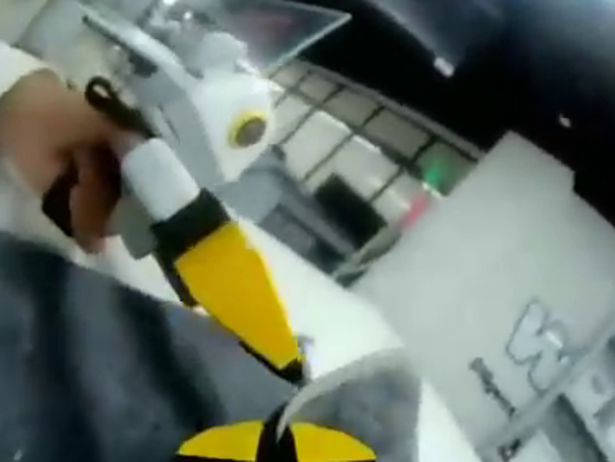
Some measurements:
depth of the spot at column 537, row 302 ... 2.2 metres
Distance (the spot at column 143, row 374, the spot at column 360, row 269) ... 2.7 metres
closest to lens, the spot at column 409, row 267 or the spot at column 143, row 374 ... the spot at column 143, row 374
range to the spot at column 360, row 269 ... 2.8 metres
